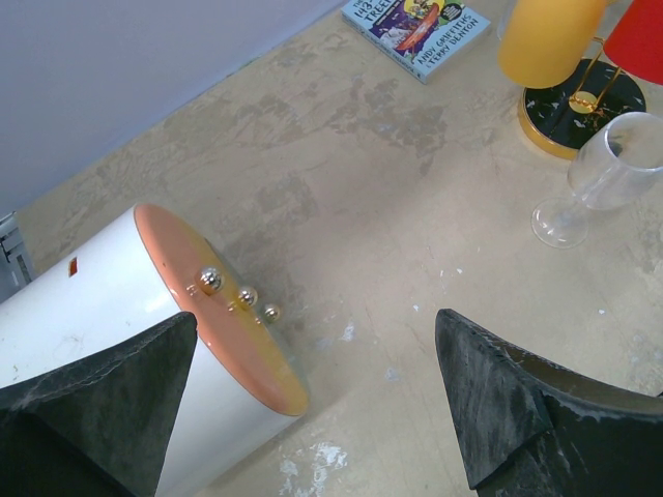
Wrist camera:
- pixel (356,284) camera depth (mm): 510
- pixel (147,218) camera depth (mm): 303
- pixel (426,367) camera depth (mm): 467
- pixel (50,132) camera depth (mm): 568
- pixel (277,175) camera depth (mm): 578
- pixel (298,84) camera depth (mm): 628
